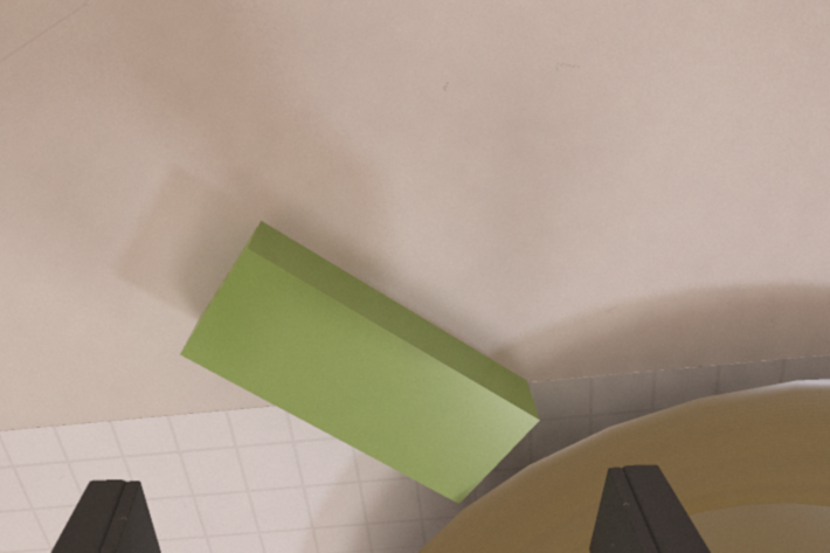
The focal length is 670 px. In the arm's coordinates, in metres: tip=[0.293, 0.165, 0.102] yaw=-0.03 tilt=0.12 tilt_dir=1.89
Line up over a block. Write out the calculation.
Block: at (360, 366)
Going straight down, the gripper lands at: (379, 405)
Error right in the image ≈ -0.003 m
Error up in the image ≈ 0.010 m
Image right, in the arm's axes = (cos(yaw), sin(yaw)) = (cos(-0.03), sin(-0.03)) = (1.000, -0.030)
Image up, in the arm's axes = (-sin(yaw), cos(yaw)) = (0.030, 1.000)
Move = error right × image right + error up × image up = -0.003 × (1.000, -0.030) + 0.010 × (0.030, 1.000) = (-0.003, 0.010) m
New position = tip + move = (0.293, 0.165) + (-0.003, 0.010) = (0.290, 0.175) m
Distance to move = √((-0.003)² + 0.010²) = 0.010 m
Lined up already (within 0.02 m)? 0.010 < 0.02, so yes
